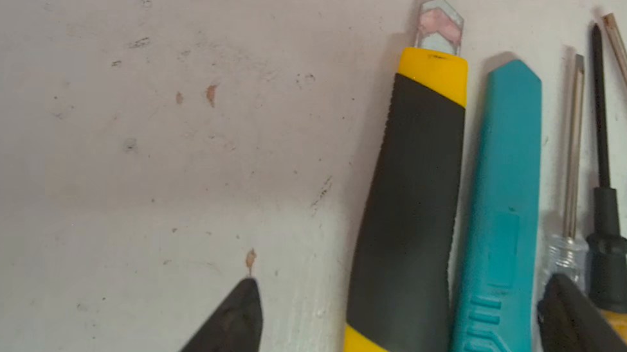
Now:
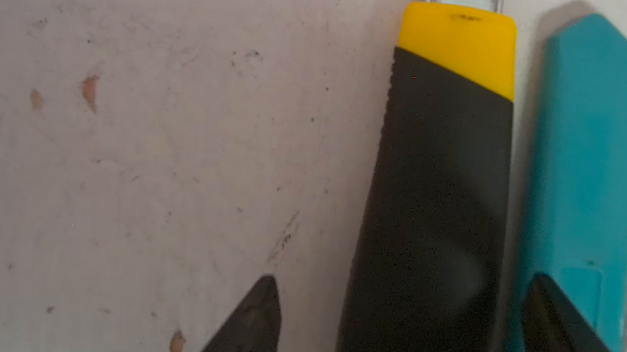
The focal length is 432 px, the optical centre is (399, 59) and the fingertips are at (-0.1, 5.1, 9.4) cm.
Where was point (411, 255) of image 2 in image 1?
[401, 199]
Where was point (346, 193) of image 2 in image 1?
[361, 165]
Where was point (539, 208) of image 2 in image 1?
[482, 179]
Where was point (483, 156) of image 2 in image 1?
[448, 146]
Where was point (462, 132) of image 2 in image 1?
[434, 128]
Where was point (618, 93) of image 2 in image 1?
[531, 110]
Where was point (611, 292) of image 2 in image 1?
[528, 231]
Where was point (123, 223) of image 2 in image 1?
[223, 177]
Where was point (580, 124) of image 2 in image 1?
[507, 128]
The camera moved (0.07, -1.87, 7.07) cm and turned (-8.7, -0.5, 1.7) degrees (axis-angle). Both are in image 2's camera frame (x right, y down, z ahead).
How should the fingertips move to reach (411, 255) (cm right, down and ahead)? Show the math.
Match in image 1: (401, 199)
Lens distortion: small
Without the rotation = (401, 199) rotated by (8.7, 0.5, -1.7) degrees = (408, 129)
Parallax in y = 129 − 255 = -126 px
Pixels from centre = 129 − 59 = 70 px
Depth = (focal length × move down − pixels from centre × move ahead) / parallax = (432 × (-1.87) − 70 × 7.07) / (-126) = (-807.84 − 494.9) / (-126) = -1302.74 / (-126) = 10.3 cm
Right of the camera ≈ 0.3 cm
Down from the camera ≈ 4.4 cm
Offset = (right, down, depth) − fingertips = (0.3, 4.4, 10.3) − (-0.1, 5.1, 9.4) = (0.4, -0.7, 0.9) cm
Between the fingers? maybe
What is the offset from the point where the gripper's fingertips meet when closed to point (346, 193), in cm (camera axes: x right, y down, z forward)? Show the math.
Match in image 1: (361, 165)
Lens distortion: small
Without the rotation = (361, 165) rotated by (8.7, 0.5, -1.7) degrees = (368, 98)
Parallax in y = 98 − 193 = -95 px
Pixels from centre = 98 − 59 = 39 px
Depth = (focal length × move down − pixels from centre × move ahead) / parallax = (432 × (-1.87) − 39 × 7.07) / (-95) = (-807.84 − 275.73) / (-95) = -1083.57 / (-95) = 11.4 cm
Right of the camera ≈ -1.4 cm
Down from the camera ≈ 3.3 cm
Offset = (right, down, depth) − fingertips = (-1.4, 3.3, 11.4) − (-0.1, 5.1, 9.4) = (-1.3, -1.8, 2.0) cm
Between the fingers? no
